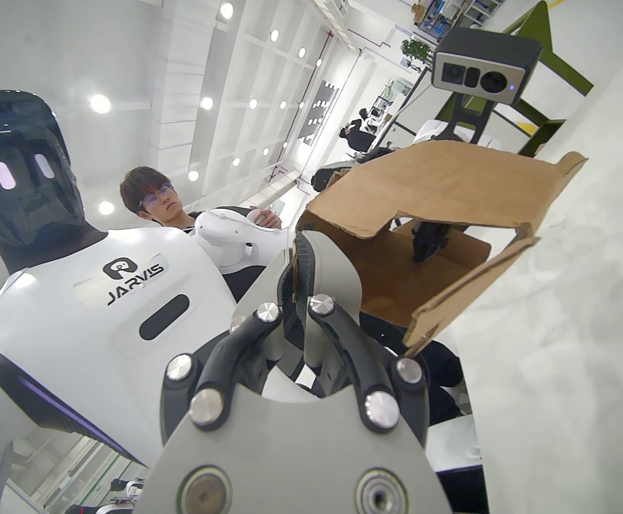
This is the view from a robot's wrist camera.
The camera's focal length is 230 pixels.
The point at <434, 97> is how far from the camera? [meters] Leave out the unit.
1.301
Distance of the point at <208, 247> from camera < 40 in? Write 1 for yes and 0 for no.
1
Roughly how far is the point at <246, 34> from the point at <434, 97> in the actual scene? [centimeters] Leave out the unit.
364.6
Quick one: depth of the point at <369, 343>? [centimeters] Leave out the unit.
7.1
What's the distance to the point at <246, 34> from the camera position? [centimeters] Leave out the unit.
349.5
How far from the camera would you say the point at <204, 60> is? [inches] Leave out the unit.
119.0
